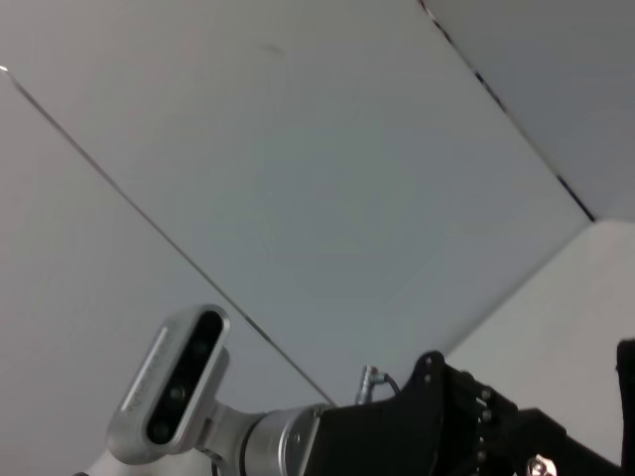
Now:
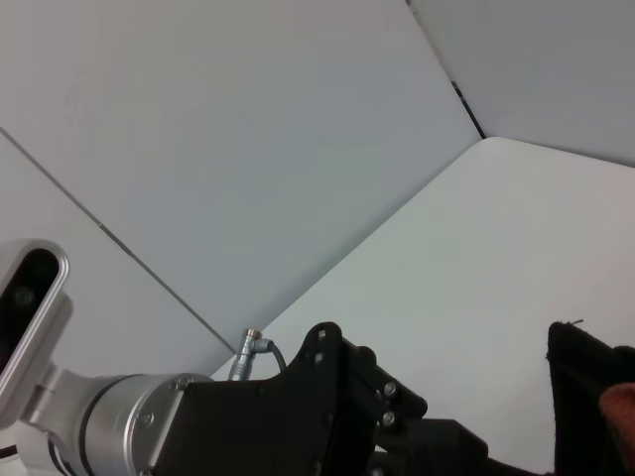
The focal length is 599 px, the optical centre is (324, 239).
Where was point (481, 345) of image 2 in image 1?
[605, 402]
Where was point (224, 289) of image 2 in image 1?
[353, 369]
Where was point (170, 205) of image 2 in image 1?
[301, 293]
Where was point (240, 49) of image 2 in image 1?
[355, 154]
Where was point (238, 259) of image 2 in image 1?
[364, 340]
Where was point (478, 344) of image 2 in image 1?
[602, 401]
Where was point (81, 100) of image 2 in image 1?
[229, 209]
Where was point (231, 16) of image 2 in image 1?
[346, 129]
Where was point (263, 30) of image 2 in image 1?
[373, 137]
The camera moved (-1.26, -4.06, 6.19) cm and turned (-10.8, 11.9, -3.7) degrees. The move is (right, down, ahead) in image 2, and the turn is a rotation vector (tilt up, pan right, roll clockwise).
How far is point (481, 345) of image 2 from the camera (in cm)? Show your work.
Match in image 1: (605, 402)
Lens distortion: small
Without the rotation = (605, 402) rotated by (10.8, -11.9, 3.7) degrees = (452, 290)
Parallax in y = 290 − 345 = -55 px
Pixels from centre = 290 − 239 = 51 px
Depth = (focal length × move down − pixels from centre × move ahead) / parallax = (599 × (-4.06) − 51 × 6.19) / (-55) = (-2431.94 − 315.69) / (-55) = -2747.63 / (-55) = 50.0 cm
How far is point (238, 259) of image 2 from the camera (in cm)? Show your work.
Match in image 1: (364, 340)
Lens distortion: small
Without the rotation = (364, 340) rotated by (10.8, -11.9, 3.7) degrees = (236, 225)
Parallax in y = 225 − 259 = -34 px
Pixels from centre = 225 − 239 = -14 px
Depth = (focal length × move down − pixels from centre × move ahead) / parallax = (599 × (-4.06) − (-14) × 6.19) / (-34) = (-2431.94 − (-86.66)) / (-34) = -2345.28 / (-34) = 69.0 cm
